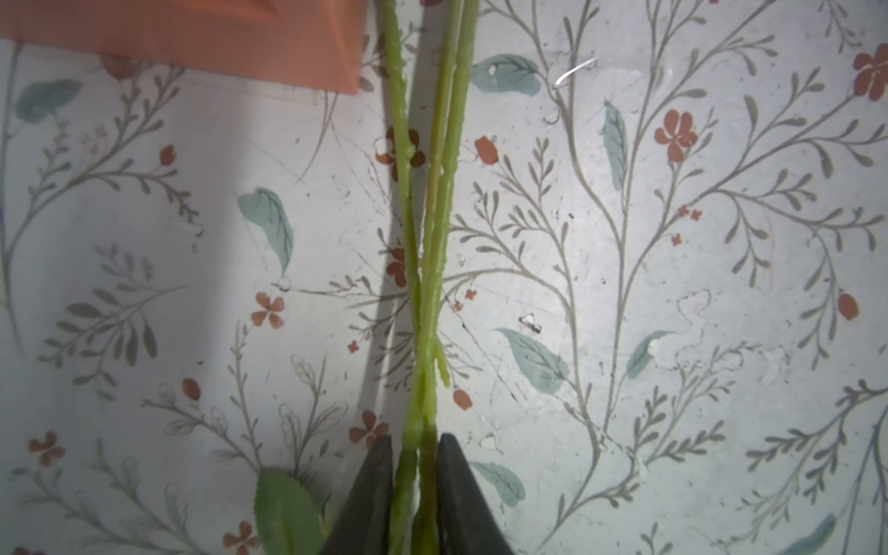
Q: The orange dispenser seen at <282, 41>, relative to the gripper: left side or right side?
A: left
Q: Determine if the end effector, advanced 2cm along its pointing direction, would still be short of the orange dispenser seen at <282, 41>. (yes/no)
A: yes
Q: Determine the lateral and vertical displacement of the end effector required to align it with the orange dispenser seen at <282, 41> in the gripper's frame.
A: 3.5cm left, then 10.2cm up
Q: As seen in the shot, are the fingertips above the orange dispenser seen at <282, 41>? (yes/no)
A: no
